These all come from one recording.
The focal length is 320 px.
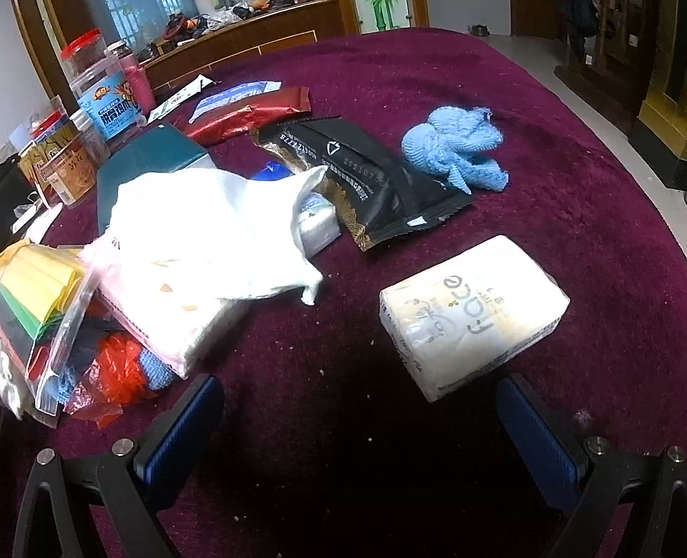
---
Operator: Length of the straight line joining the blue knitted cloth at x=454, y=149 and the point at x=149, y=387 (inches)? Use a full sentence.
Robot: distance from the blue knitted cloth at x=454, y=149 to the point at x=149, y=387 is roughly 7.6 inches
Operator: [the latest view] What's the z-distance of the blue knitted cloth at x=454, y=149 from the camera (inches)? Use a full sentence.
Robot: The distance between the camera and the blue knitted cloth at x=454, y=149 comes out to 6.1 inches.
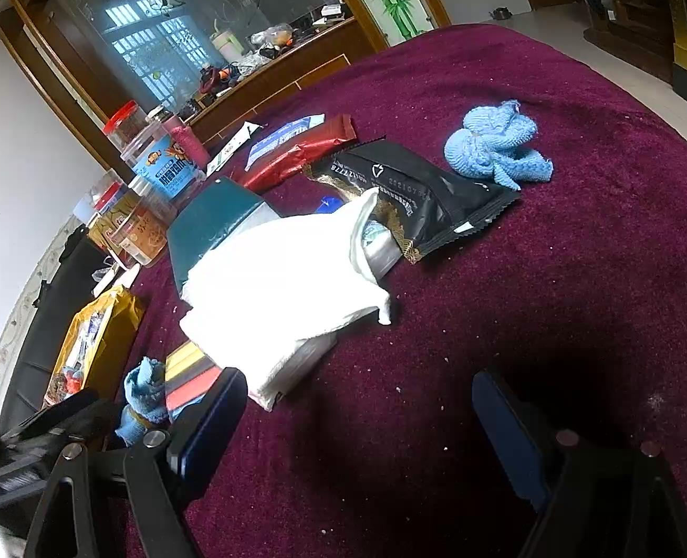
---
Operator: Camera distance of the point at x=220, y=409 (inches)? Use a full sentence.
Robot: From the lens, the point at x=220, y=409 is about 3.4 inches away.
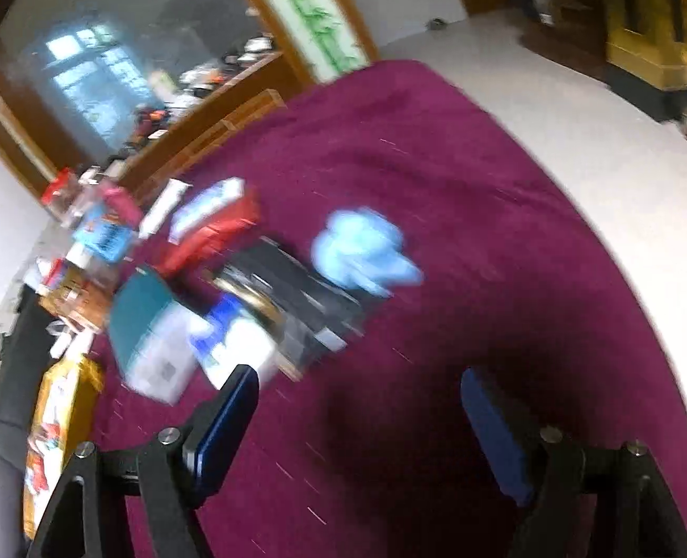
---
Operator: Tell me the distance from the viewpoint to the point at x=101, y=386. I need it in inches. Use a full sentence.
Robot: Judging by eye, the point at x=101, y=386 is 12.8 inches from the camera.
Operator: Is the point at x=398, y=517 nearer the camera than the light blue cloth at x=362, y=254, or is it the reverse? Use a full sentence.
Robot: Comparing how far the point at x=398, y=517 and the light blue cloth at x=362, y=254 are from the camera, the nearer is the point at x=398, y=517.
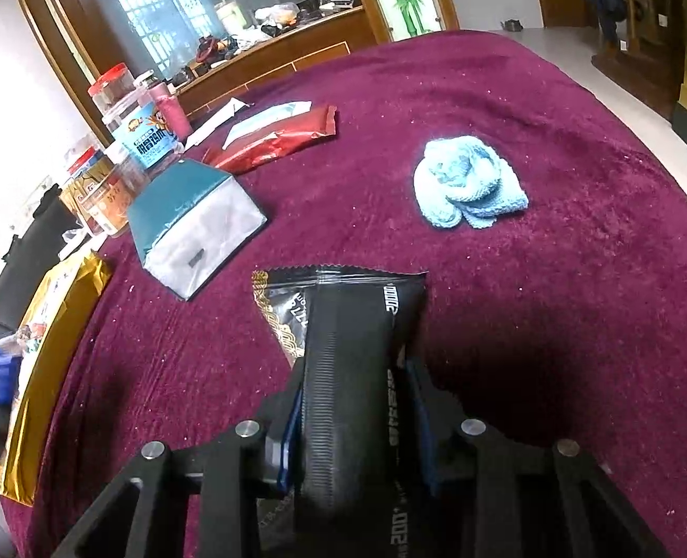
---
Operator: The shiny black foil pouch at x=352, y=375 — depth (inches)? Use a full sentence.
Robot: The depth of the shiny black foil pouch at x=352, y=375 is 3.8 inches.
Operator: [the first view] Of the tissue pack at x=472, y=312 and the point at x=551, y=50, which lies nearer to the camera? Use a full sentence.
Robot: Of the tissue pack at x=472, y=312 and the point at x=551, y=50, nearest the camera position is the tissue pack at x=472, y=312.
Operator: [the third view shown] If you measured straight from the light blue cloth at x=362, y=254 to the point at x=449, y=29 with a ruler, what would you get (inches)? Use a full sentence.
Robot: The straight-line distance between the light blue cloth at x=362, y=254 and the point at x=449, y=29 is 168.4 inches.
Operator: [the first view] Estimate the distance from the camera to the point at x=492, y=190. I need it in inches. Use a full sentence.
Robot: The camera is separated from the point at x=492, y=190 by 6.8 inches.
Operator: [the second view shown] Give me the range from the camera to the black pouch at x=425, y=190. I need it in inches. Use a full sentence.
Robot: Relative to the camera, the black pouch at x=425, y=190 sits at a depth of 6.0 inches.
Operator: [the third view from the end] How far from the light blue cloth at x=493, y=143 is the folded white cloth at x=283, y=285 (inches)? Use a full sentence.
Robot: The estimated distance from the light blue cloth at x=493, y=143 to the folded white cloth at x=283, y=285 is 5.1 inches.
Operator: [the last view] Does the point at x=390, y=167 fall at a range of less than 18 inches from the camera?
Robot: Yep
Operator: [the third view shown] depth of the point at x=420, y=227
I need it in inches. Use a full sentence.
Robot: From where the picture was taken, the point at x=420, y=227 is about 8.8 inches away.
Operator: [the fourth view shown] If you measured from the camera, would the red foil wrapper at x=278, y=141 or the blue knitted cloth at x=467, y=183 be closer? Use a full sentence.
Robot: Looking at the red foil wrapper at x=278, y=141 and the blue knitted cloth at x=467, y=183, the camera sits closer to the blue knitted cloth.
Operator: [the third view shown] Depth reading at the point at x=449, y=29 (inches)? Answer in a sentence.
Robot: The distance between the camera and the point at x=449, y=29 comes out to 114.8 inches.
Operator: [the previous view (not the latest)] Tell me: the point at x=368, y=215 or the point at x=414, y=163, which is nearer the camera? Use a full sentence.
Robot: Between the point at x=368, y=215 and the point at x=414, y=163, the lens is nearest to the point at x=368, y=215.
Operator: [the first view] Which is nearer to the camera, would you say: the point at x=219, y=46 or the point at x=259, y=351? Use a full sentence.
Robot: Of the point at x=219, y=46 and the point at x=259, y=351, the shallower in depth is the point at x=259, y=351.
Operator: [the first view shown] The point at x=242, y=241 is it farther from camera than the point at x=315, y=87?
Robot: Nope
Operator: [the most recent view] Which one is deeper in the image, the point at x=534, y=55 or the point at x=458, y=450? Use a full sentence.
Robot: Ranking the point at x=458, y=450 and the point at x=534, y=55 by depth, the farther comes out as the point at x=534, y=55.
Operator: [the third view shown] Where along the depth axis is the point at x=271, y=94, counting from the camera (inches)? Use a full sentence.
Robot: Along the camera's viewing axis, the point at x=271, y=94 is 39.8 inches out.
